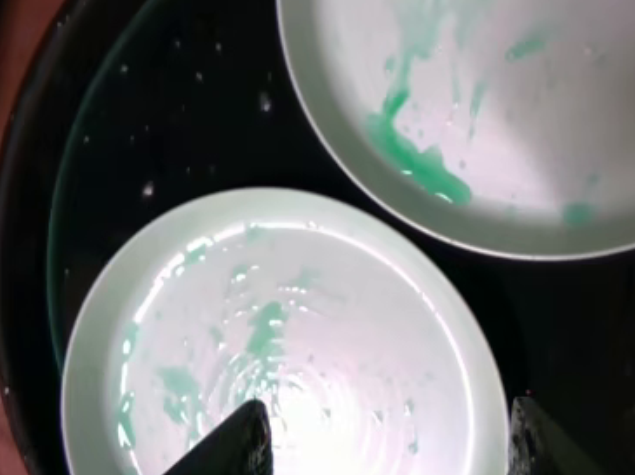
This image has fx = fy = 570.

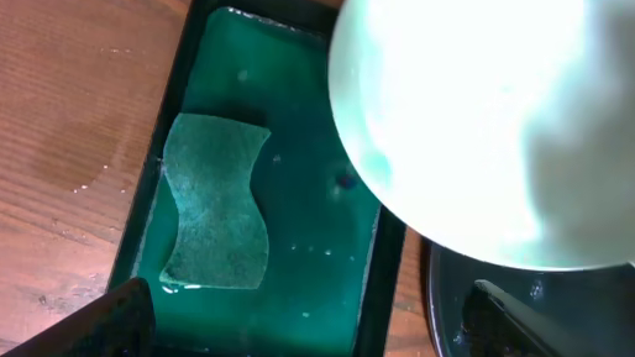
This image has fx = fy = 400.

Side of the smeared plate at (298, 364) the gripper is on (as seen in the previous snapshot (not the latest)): right
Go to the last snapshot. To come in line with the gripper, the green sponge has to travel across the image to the right.
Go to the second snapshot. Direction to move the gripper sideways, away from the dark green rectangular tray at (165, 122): right.
